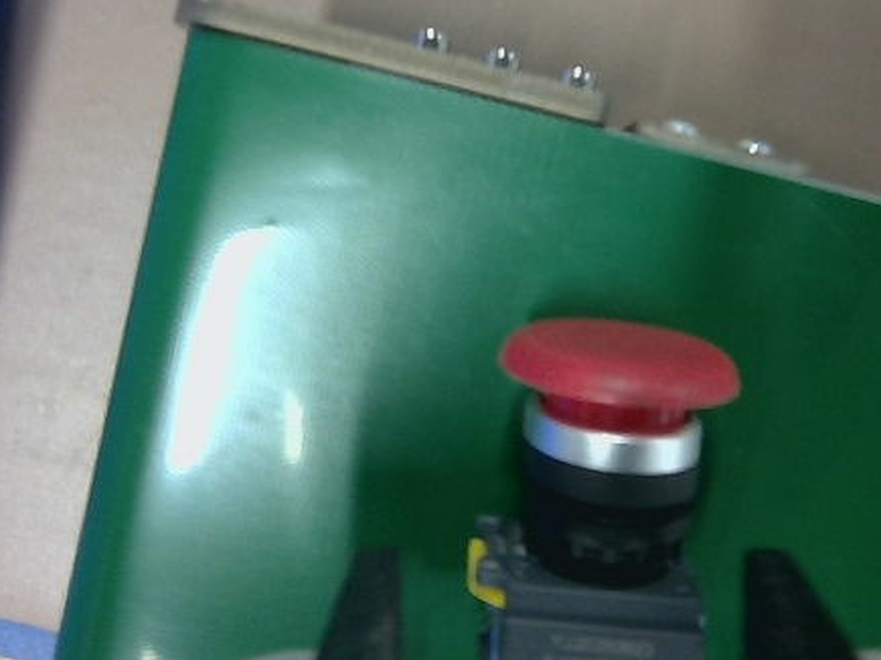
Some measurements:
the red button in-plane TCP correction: 0.4 cm right and 3.7 cm up.
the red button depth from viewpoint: 16.0 cm.
